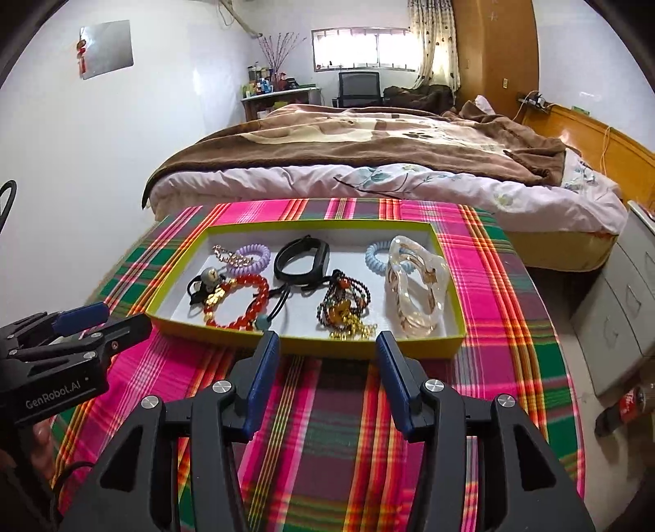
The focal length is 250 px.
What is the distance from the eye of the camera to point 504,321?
0.196 metres

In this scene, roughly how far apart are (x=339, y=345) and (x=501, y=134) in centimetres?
162.3

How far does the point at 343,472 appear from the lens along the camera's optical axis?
126 millimetres

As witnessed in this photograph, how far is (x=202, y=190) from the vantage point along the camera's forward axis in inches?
26.65

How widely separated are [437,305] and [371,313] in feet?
0.198

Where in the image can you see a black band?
(303, 257)

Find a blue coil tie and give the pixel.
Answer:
(371, 252)

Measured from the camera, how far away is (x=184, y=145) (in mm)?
1474

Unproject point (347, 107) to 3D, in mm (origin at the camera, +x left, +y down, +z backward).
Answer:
(-231, -1745, -2194)

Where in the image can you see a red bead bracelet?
(245,303)

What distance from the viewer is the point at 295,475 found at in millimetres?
126

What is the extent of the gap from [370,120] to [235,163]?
30.28 inches

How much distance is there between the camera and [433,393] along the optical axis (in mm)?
71

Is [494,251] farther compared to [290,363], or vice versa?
[494,251]

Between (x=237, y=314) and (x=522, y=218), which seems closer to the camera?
(x=237, y=314)

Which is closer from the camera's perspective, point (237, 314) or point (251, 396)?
point (251, 396)

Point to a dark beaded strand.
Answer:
[346, 305]

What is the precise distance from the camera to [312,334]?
0.209 meters

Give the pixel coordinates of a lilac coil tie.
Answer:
[251,257]

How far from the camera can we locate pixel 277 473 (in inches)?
4.99

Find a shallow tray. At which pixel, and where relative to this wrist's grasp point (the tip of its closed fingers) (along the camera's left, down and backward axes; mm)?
(310,341), offset (11, 10, -42)

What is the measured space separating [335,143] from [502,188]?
0.580m

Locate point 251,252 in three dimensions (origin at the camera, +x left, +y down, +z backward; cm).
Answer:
(9.0, -2.7, -29.7)
